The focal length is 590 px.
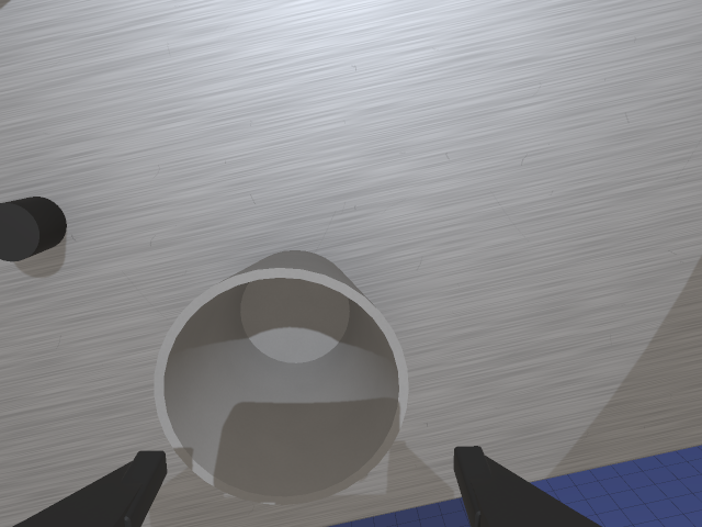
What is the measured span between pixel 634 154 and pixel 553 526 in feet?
0.644

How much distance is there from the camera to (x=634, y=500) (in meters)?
0.729

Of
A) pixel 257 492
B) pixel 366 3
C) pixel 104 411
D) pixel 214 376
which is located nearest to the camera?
pixel 257 492

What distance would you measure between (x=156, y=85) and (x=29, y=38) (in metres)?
0.053

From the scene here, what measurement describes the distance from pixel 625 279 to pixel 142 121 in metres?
0.227

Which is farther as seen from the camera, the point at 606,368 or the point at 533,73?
the point at 606,368

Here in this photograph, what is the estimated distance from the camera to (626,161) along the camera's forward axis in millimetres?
263

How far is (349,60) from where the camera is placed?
248mm

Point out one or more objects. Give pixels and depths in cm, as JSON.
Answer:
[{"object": "cap", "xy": [30, 227], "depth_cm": 23.2}, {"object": "cup", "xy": [282, 382], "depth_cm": 25.4}]

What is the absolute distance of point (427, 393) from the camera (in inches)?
11.09

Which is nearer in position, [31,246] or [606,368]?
[31,246]

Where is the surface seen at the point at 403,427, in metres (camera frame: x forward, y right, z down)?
(0.285, 0.025, 0.079)

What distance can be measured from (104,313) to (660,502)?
71.4 cm

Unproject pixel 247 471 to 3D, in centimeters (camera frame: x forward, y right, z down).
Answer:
(19.8, -3.5, 7.0)

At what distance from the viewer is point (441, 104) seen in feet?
0.833

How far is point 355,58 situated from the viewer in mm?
248

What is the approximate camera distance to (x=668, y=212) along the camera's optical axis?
269 mm

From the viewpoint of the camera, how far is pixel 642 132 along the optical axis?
260 millimetres
